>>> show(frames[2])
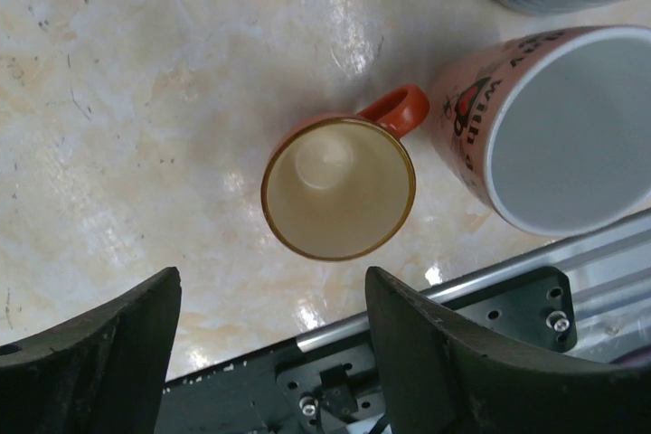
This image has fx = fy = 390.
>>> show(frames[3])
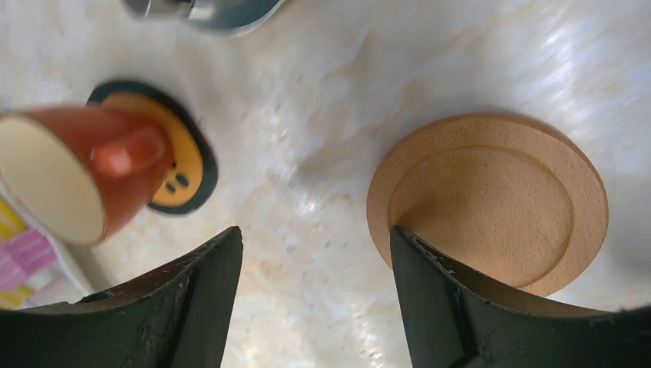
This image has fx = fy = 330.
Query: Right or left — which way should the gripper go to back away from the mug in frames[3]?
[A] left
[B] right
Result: B
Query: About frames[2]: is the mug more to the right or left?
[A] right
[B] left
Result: A
